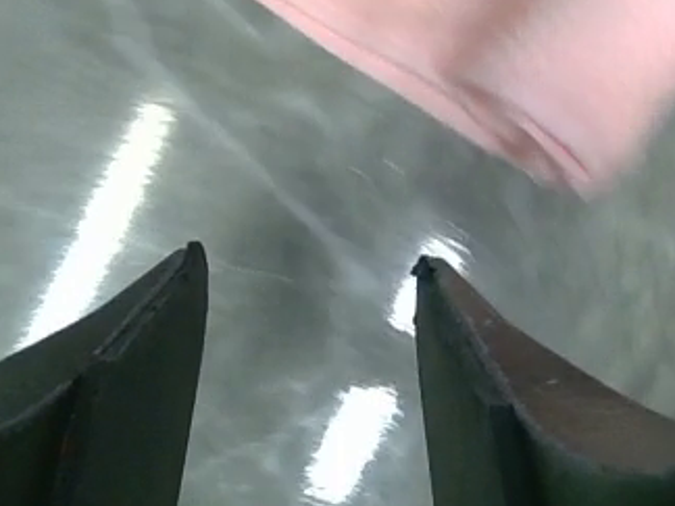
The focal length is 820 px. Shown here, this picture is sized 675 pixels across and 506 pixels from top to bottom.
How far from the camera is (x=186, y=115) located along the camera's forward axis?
253mm

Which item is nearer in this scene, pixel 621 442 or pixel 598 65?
pixel 621 442

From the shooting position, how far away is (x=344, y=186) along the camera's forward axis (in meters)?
0.259

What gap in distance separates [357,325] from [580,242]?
7.8 centimetres

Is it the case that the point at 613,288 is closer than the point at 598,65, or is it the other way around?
the point at 598,65

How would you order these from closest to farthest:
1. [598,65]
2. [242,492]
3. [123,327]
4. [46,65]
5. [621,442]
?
[621,442]
[123,327]
[598,65]
[46,65]
[242,492]

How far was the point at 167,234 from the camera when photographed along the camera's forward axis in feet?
0.843

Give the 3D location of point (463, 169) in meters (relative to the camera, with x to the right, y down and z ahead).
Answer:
(0.040, -0.027, 0.261)

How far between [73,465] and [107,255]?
0.595 ft

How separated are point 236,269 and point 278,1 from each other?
85mm

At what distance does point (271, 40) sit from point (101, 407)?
0.183 m

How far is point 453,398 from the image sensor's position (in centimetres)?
10.7

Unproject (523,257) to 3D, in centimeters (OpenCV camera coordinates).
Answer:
(6.1, 0.1, 26.6)

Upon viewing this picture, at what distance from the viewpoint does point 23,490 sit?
7.0 centimetres

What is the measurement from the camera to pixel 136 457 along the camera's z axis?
105 millimetres

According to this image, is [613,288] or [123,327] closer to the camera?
[123,327]

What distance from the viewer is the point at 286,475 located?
10.59 inches

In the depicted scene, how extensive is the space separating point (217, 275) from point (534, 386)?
7.12 inches

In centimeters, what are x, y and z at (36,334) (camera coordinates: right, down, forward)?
(-9.4, 2.5, 25.8)

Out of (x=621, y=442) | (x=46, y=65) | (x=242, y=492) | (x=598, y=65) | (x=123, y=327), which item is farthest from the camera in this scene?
(x=242, y=492)

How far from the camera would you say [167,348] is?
120mm

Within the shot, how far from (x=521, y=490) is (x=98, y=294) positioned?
0.690 ft

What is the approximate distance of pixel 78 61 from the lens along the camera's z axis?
0.815 ft
